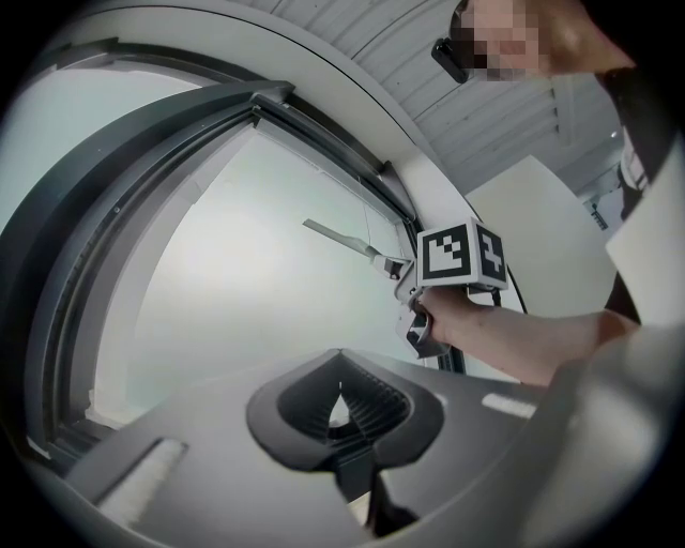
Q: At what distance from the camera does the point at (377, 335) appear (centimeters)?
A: The point at (377, 335) sits about 37.5 cm away.
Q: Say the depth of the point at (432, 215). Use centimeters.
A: Somewhere near 73.4 cm.
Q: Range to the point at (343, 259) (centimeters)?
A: That's 40.4 cm.
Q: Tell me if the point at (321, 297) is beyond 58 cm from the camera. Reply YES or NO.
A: NO
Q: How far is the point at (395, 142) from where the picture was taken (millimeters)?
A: The camera is 982 mm from the point at (395, 142).
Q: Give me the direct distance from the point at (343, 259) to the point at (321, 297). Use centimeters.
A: It's about 13.0 cm.
